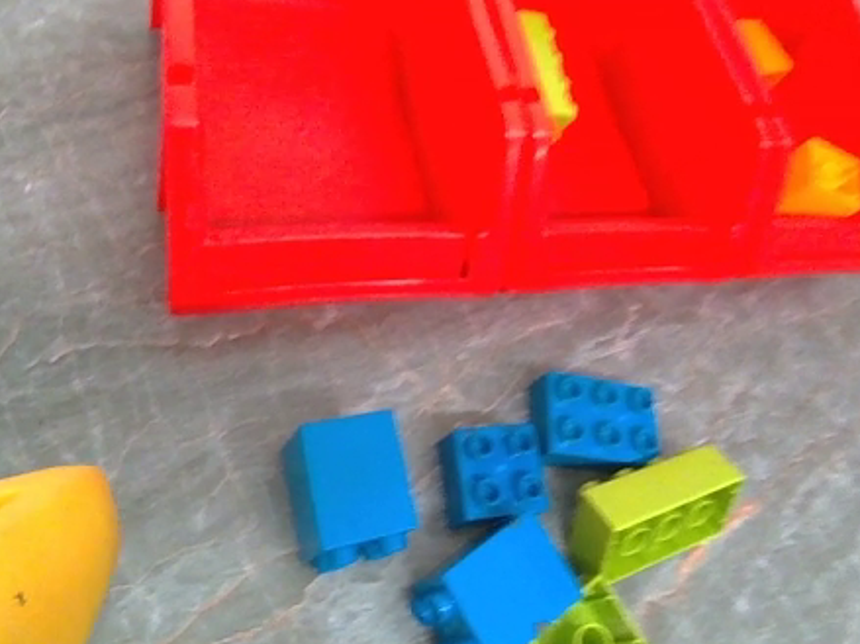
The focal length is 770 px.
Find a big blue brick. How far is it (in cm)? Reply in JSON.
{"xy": [343, 468], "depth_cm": 24.1}
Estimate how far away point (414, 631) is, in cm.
25.3
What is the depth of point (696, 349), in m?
0.360
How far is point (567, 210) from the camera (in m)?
0.368
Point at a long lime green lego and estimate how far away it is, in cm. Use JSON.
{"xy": [645, 517], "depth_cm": 26.6}
